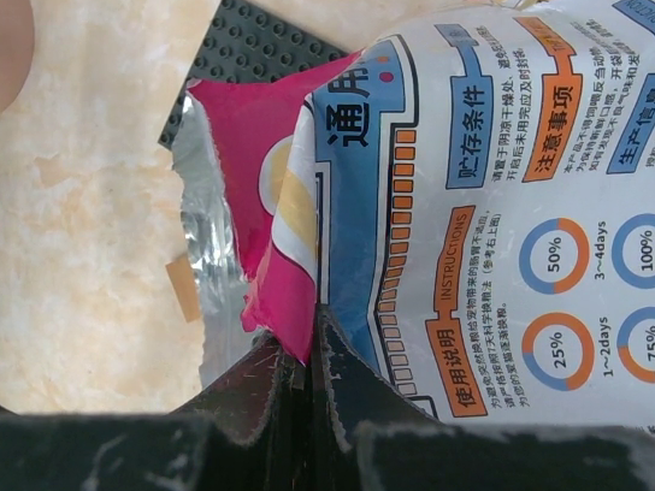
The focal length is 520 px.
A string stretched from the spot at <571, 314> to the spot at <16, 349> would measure 49.8 centimeters.
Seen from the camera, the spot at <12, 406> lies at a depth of 50.2 centimeters.
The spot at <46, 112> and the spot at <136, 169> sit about 10.9 centimeters from each other.
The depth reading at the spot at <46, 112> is 45.6 centimeters.
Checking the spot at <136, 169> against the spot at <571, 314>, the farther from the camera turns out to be the spot at <136, 169>.
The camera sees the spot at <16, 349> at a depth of 49.4 centimeters.
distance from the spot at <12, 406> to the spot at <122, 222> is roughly 23.1 centimeters
